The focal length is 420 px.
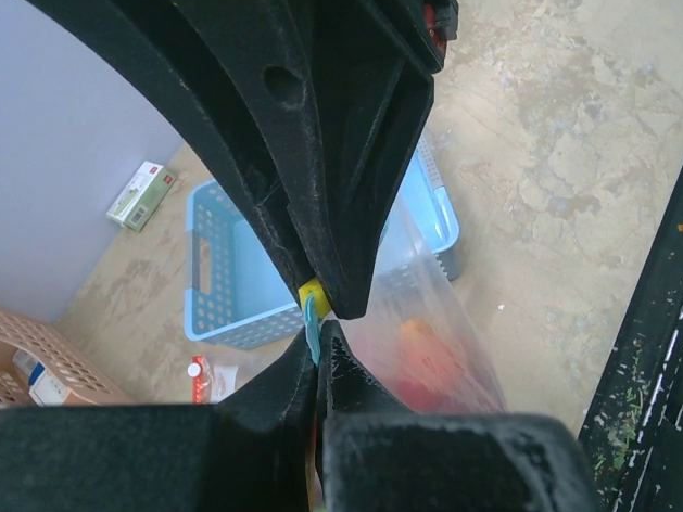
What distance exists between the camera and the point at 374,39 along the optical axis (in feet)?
0.338

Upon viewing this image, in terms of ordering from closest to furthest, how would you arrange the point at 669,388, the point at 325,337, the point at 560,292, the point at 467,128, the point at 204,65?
1. the point at 204,65
2. the point at 325,337
3. the point at 669,388
4. the point at 560,292
5. the point at 467,128

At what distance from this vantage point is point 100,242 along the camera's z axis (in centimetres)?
69.7

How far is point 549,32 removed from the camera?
1.748ft

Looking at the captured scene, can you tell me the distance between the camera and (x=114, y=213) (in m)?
0.673

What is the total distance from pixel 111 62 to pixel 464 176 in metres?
0.444

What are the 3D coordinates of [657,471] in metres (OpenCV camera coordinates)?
(0.235, 0.160, 0.308)

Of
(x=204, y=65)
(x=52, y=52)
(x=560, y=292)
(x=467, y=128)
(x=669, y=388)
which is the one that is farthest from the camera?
(x=52, y=52)

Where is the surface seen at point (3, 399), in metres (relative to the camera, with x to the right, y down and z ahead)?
(-0.435, 0.185, 0.541)

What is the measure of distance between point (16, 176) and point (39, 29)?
197 mm

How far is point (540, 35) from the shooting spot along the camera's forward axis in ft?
1.761

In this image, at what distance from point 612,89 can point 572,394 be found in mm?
338

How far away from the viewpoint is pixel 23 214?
0.603m

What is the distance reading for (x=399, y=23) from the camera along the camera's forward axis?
0.337 ft

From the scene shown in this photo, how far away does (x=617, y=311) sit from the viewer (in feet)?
1.201

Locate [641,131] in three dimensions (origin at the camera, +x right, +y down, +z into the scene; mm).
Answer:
(309, -128, 428)

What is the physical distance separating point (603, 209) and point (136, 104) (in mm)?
674

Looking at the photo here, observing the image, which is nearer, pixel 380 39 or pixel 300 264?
pixel 380 39

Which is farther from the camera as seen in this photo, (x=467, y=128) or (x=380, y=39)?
(x=467, y=128)

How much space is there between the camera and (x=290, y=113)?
0.089m

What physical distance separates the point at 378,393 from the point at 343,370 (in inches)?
0.58

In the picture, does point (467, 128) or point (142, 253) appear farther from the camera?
point (142, 253)

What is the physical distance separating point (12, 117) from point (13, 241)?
6.78 inches
